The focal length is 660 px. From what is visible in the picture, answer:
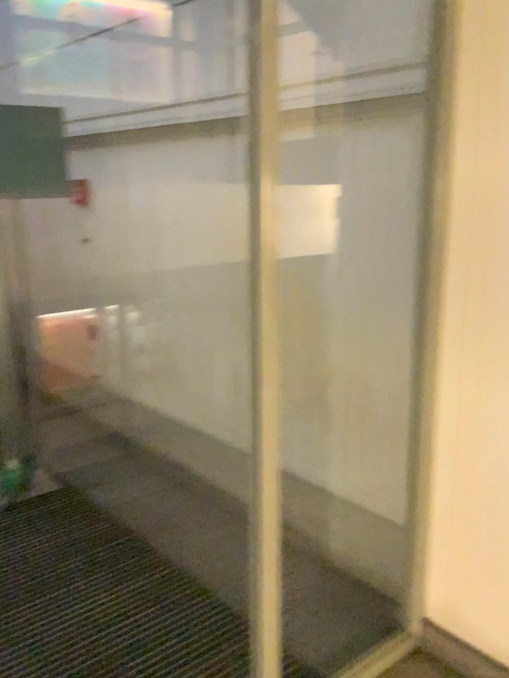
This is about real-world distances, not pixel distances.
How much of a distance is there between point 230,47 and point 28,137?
995mm

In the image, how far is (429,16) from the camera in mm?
1966

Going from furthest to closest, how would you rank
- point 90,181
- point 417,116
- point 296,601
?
point 90,181
point 296,601
point 417,116

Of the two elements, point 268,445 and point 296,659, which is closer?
point 268,445

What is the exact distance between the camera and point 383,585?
8.20 feet

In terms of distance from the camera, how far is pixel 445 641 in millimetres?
2097

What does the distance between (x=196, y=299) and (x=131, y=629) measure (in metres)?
1.50

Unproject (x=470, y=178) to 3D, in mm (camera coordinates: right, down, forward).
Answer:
(588, -438, 1800)

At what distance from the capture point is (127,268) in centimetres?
367

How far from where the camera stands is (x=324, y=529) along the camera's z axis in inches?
107

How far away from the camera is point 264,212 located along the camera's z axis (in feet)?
4.82

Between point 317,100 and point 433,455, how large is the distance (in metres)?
1.25

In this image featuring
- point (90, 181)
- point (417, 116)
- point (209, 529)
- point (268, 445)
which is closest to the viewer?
point (268, 445)

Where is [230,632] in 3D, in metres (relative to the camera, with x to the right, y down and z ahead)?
(-0.08, 0.98, 2.23)

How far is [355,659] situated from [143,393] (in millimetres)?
2074

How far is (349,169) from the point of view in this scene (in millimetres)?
2325

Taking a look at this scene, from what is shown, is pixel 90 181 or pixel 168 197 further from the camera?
pixel 90 181

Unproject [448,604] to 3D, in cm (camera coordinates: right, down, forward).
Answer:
(61, 84, 210)

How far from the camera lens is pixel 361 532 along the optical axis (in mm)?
2562

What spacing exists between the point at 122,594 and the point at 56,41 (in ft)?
10.4

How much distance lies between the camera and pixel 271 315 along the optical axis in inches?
59.6

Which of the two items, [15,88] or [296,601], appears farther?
[15,88]

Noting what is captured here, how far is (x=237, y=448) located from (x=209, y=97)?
159 centimetres
